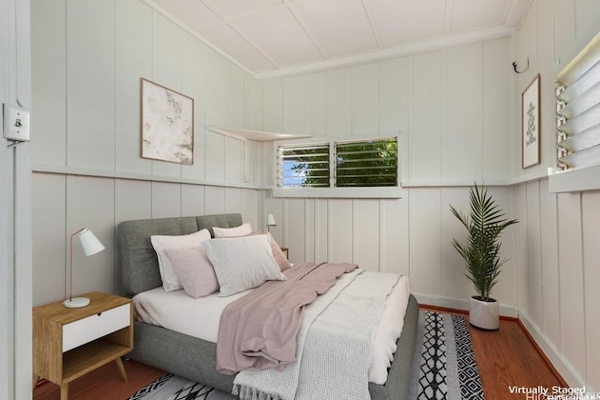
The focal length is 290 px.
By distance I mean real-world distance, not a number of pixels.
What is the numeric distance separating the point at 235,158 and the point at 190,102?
0.93 metres

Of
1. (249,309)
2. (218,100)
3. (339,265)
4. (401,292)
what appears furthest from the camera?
(218,100)

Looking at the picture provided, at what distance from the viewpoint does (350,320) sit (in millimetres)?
1647

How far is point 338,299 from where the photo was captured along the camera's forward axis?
1975mm

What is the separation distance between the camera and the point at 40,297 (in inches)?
73.9

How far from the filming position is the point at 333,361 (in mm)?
1469

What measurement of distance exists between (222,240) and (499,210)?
278 cm

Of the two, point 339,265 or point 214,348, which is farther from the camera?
point 339,265

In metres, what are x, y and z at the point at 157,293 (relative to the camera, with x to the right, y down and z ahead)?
(-1.05, 0.69, 2.17)

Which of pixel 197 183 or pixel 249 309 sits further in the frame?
pixel 197 183

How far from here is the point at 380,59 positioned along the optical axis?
354 centimetres

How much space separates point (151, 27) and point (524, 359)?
410cm

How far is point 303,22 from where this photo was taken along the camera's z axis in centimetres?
294

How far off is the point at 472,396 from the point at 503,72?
303 cm

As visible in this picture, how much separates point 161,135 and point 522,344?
363cm

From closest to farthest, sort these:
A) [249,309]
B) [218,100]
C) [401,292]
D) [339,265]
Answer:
[249,309]
[401,292]
[339,265]
[218,100]

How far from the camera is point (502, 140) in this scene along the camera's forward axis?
308cm

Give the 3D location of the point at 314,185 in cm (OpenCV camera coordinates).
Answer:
(19, -20, 398)

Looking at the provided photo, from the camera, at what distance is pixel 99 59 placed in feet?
7.33

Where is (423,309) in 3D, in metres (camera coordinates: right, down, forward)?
(1.38, 1.22, 3.29)

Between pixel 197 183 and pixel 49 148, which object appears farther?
pixel 197 183

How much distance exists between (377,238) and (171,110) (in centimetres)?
265

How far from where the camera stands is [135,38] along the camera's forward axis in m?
2.50
